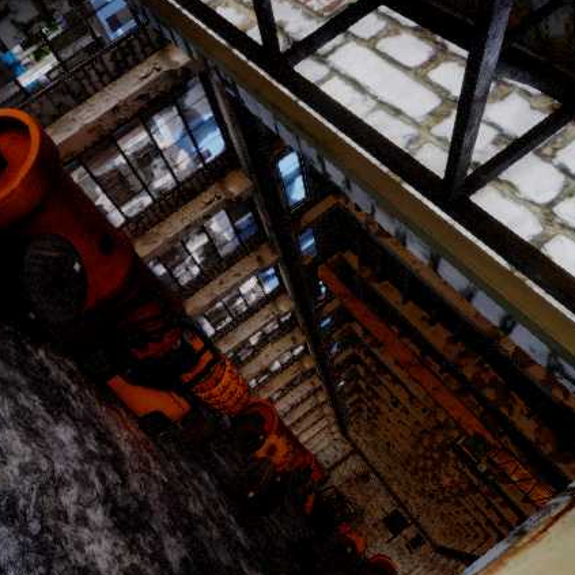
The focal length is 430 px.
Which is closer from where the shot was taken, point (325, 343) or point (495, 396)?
point (495, 396)

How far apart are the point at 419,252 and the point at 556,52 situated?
110cm

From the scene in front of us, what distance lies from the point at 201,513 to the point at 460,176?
29.5 ft

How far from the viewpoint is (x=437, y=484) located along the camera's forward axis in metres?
40.9

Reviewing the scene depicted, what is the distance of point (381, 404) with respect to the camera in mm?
41348

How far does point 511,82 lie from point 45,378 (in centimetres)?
712

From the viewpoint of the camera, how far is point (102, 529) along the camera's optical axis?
17.6ft

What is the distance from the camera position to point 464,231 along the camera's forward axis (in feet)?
7.02

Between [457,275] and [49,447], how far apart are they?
18.1 ft

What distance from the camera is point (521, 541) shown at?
1.43 meters

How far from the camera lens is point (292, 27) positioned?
10.4ft

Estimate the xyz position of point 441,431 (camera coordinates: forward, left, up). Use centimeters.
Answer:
(3088, -1108, -1055)

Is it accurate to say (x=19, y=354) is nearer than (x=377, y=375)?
Yes

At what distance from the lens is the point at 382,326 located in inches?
794

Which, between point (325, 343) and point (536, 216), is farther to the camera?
point (325, 343)

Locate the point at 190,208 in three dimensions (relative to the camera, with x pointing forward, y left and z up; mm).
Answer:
(15200, 3328, 2595)

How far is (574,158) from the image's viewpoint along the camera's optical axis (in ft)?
7.33

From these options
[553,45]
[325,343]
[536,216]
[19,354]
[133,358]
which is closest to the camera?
[536,216]

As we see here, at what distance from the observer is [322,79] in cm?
285

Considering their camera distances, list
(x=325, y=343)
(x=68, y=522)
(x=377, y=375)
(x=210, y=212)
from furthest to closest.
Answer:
(x=377, y=375), (x=325, y=343), (x=210, y=212), (x=68, y=522)

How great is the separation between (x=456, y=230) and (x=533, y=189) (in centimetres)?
42

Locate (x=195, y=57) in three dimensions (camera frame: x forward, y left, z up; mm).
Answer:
(3634, 733, 1763)

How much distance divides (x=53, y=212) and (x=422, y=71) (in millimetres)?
7094
